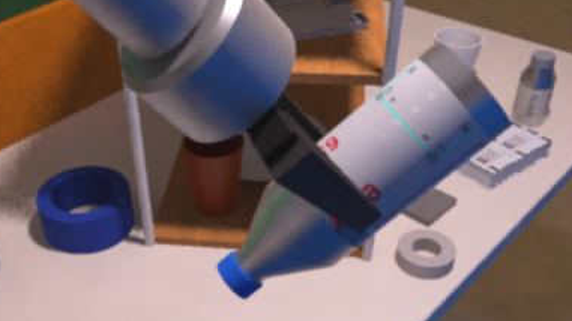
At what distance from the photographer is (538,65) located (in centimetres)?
100.3

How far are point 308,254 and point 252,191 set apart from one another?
1.549 feet

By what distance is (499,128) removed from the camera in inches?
16.50

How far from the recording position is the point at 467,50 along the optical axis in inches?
42.57

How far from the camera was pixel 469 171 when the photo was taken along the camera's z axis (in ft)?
3.082

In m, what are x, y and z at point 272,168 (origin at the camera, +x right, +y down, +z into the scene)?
(-0.007, 0.004, 0.335)

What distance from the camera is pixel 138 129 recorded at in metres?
0.733

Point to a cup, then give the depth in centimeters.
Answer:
(215, 174), 80.4 centimeters

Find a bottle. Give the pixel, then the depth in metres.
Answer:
(380, 164), 0.414 metres

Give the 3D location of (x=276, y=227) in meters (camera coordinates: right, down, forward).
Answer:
(-0.006, 0.040, 0.428)

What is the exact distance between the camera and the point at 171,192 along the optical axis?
890 millimetres

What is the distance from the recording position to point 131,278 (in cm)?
77.8

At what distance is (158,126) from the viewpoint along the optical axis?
1037 millimetres
